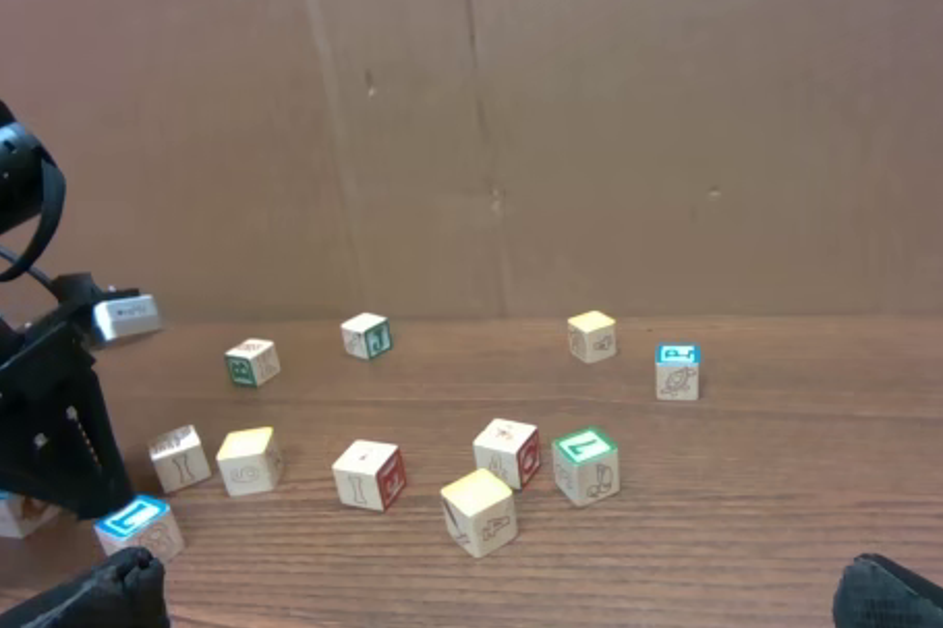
Quick check: the pale cube seen at [585, 448] wider than 20mm? (Y/N)

Y.

Tell me the width of the wooden cube seen at [477, 496] in the real world. [mm] Just the number.

41

Say which is nearer to the lens: the pale cube seen at [585, 448] or the blue-faced cube seen at [676, 355].

pale cube

What is the depth value of the wooden cube seen at [477, 496], in mm? Just the number.

363

